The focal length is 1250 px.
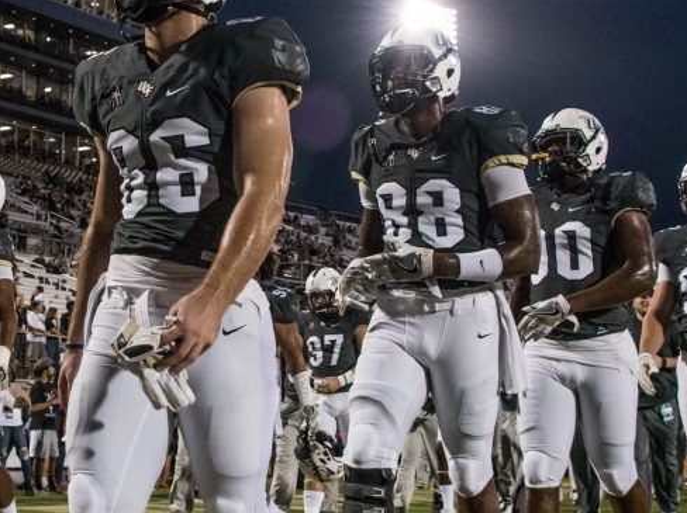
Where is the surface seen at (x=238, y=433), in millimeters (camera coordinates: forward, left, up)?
(3589, 303, -511)

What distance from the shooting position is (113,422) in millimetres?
3502

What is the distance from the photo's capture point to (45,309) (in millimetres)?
27753

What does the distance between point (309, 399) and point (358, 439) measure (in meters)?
2.24

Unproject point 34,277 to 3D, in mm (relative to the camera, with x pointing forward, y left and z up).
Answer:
(33489, 8363, -570)

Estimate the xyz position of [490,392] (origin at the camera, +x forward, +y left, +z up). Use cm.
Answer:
(549, -64, -60)

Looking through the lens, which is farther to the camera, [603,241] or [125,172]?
[603,241]

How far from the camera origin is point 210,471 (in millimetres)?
3612

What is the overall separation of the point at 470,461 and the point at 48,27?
224ft

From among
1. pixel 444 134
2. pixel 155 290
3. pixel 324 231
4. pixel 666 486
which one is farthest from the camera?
pixel 324 231

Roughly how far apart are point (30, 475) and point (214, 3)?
16.6m

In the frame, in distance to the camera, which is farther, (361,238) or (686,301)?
(686,301)

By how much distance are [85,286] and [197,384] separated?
0.71 metres

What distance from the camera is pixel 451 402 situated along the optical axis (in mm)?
5458

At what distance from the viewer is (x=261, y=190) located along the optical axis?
352 cm

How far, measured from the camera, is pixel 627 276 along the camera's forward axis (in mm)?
6385

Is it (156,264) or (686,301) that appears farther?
(686,301)

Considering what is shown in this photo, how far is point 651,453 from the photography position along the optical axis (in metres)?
13.3

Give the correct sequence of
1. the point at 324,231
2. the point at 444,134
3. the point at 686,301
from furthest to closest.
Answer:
the point at 324,231
the point at 686,301
the point at 444,134

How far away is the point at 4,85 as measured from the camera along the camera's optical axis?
67786 millimetres

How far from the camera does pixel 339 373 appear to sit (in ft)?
41.5

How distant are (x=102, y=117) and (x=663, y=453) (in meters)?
10.3

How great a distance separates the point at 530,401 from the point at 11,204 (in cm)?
4356
